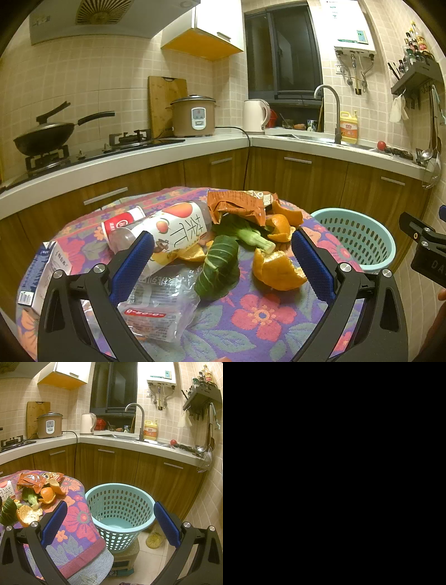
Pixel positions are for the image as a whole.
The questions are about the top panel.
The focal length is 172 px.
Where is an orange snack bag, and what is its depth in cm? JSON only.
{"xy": [236, 206], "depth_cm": 27.1}
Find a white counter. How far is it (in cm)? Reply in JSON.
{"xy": [305, 145], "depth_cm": 71.3}
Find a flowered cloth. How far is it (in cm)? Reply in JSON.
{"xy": [258, 317], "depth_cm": 13.6}
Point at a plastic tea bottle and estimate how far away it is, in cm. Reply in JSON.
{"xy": [173, 228], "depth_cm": 19.7}
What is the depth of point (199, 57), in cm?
113.4
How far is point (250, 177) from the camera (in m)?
0.95
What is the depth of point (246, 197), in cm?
29.6
